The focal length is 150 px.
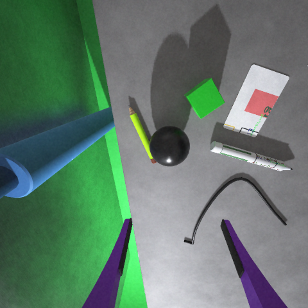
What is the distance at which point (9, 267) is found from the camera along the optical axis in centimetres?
38.3

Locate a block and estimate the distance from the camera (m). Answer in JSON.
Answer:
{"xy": [204, 97], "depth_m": 0.180}

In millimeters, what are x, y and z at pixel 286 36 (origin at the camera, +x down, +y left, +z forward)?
(-140, -158, 174)

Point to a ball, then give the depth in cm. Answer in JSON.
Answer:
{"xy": [169, 146], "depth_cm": 18.6}

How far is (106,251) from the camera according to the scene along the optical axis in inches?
36.14

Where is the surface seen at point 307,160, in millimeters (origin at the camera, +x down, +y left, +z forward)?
(11, -248, 234)

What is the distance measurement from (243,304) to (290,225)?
31.4cm

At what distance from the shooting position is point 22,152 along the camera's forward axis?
0.276m

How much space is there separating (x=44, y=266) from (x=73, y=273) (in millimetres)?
182

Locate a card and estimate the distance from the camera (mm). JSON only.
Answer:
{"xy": [255, 100], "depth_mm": 205}

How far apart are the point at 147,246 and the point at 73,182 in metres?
0.428

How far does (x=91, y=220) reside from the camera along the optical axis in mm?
764

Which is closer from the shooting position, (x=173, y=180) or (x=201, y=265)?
(x=173, y=180)

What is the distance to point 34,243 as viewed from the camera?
1.477ft

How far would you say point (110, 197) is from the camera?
100.1cm

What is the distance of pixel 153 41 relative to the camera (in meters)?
0.189

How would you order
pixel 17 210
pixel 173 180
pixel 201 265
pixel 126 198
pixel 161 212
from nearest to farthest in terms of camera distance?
pixel 173 180 < pixel 161 212 < pixel 201 265 < pixel 17 210 < pixel 126 198

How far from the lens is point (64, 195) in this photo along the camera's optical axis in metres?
0.581

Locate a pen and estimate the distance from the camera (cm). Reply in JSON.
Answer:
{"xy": [140, 132], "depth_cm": 22.8}

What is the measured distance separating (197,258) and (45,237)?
45.7cm

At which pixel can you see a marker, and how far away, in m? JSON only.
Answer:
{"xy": [249, 157], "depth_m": 0.224}

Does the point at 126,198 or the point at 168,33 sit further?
the point at 126,198
